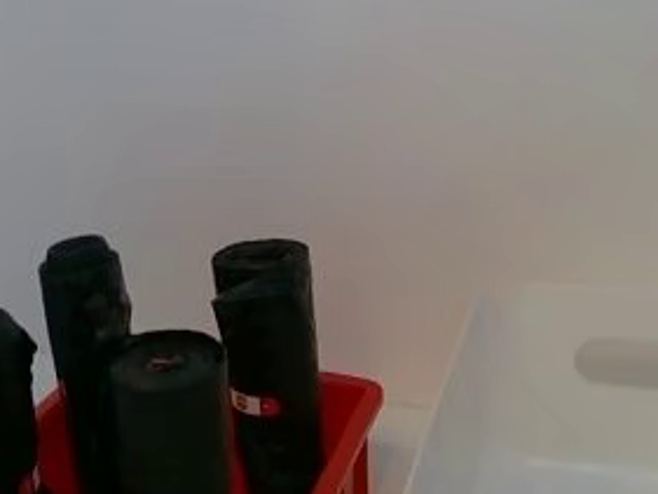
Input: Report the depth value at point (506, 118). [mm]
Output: 536
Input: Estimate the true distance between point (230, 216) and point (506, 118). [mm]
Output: 196
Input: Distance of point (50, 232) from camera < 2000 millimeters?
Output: Yes.
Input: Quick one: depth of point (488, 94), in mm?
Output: 534
